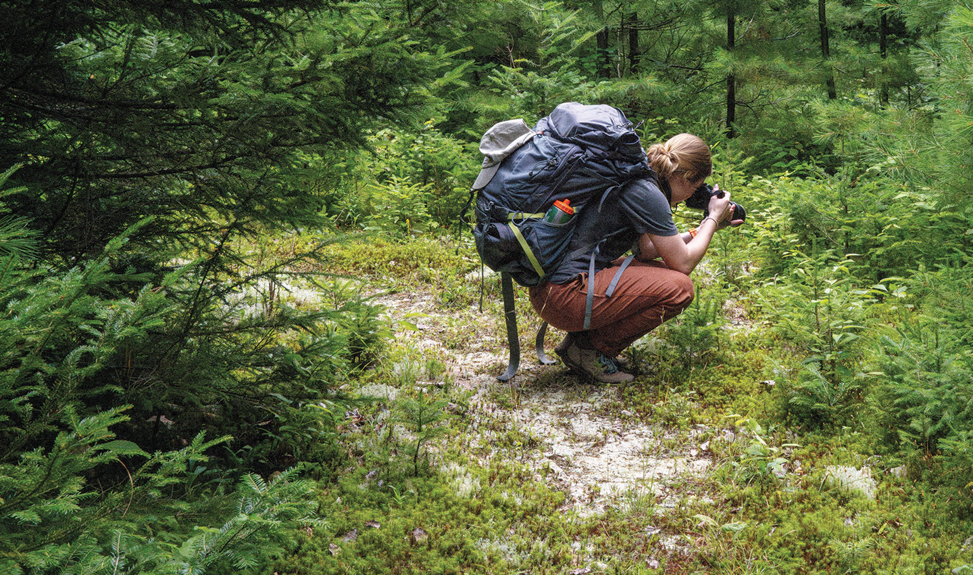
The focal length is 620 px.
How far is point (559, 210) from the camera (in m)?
4.867
